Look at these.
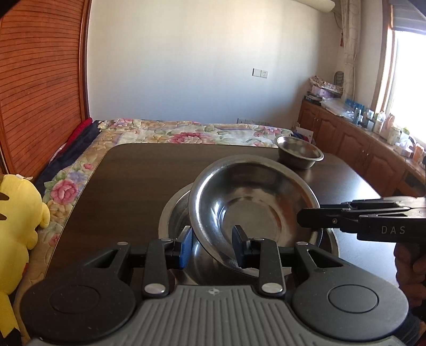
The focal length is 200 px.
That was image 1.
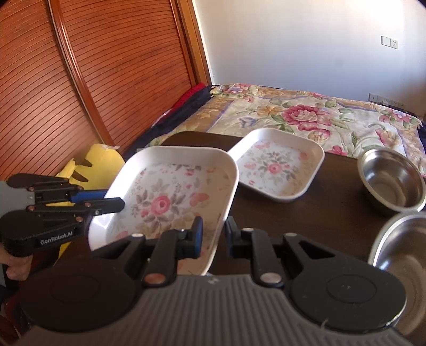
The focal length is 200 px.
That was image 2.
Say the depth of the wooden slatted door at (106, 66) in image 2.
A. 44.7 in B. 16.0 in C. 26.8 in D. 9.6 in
C
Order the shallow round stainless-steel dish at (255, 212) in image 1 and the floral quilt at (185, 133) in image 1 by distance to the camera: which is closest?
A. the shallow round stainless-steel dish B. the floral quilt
A
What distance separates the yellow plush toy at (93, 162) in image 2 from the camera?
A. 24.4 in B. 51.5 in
A
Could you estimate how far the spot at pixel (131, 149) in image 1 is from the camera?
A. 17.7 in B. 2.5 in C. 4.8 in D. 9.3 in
A
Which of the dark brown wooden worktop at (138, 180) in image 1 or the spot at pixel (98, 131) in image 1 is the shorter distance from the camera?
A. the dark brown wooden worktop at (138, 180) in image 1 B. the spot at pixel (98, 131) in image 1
A
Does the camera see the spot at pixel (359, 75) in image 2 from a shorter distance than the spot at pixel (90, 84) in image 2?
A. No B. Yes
A
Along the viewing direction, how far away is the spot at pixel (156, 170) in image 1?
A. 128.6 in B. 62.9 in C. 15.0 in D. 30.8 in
C
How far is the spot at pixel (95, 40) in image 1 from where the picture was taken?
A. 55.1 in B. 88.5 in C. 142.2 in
A
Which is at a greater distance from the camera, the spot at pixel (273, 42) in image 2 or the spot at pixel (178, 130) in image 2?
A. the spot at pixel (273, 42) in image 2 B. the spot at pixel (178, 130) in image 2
A
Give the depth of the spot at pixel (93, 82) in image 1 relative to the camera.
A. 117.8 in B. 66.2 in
B
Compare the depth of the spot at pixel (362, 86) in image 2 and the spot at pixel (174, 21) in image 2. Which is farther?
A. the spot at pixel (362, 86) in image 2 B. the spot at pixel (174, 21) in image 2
A
